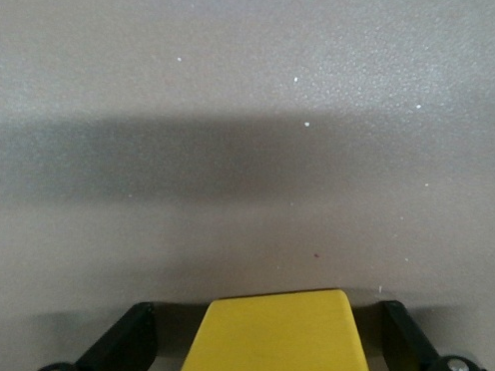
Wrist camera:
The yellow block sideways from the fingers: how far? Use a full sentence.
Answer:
The off-center distance of the yellow block from the gripper centerline is 6 millimeters to the right.
